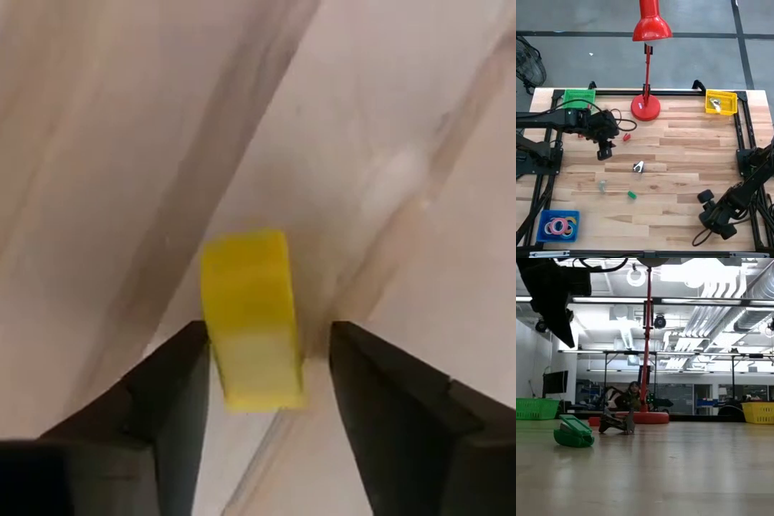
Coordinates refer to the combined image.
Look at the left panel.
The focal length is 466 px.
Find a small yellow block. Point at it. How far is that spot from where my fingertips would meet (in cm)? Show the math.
Where the fingertips would meet: at (277, 337), depth ≈ 10.9 cm
Small yellow block: at (252, 316), depth ≈ 9.2 cm
Ahead = object depth − fingertip depth = 9.2 − 10.9 = -1.7 cm
Right of the fingertips ≈ -0.6 cm
Down from the fingertips ≈ -0.7 cm
Distance = √(ahead² + right² + down²) = √((-1.7)² + (-0.6)² + (-0.7)²) = 1.9 cm
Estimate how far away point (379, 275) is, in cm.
10.9
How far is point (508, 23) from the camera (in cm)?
10.1
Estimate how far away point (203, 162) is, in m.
0.11
